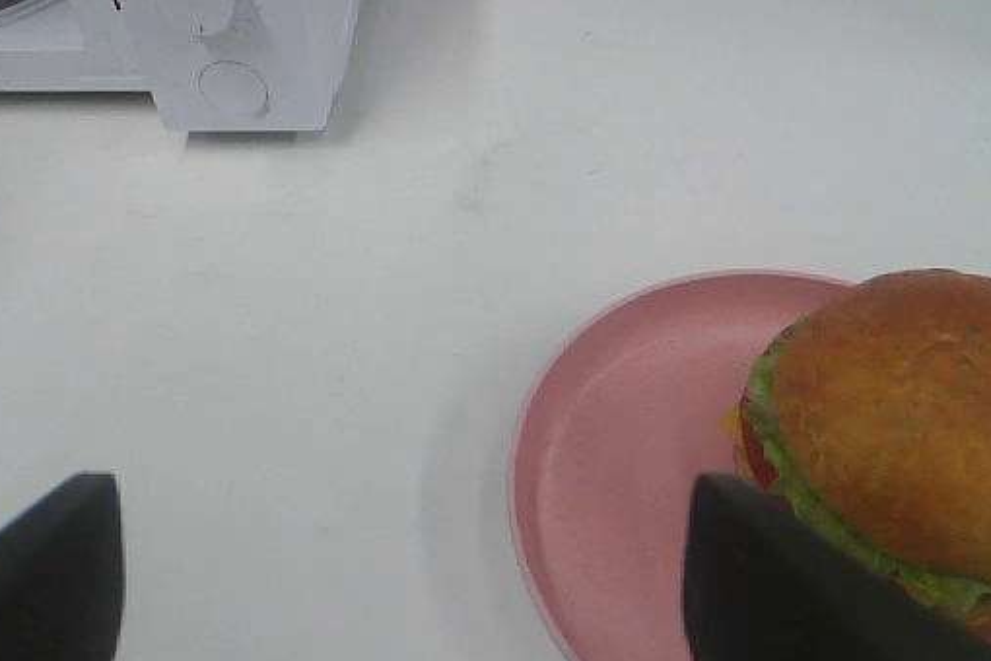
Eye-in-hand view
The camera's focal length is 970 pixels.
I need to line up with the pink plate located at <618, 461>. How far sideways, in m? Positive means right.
+0.089
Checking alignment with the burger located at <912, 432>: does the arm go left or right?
right
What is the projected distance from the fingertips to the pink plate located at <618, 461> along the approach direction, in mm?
233
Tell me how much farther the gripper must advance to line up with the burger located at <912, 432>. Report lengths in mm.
133
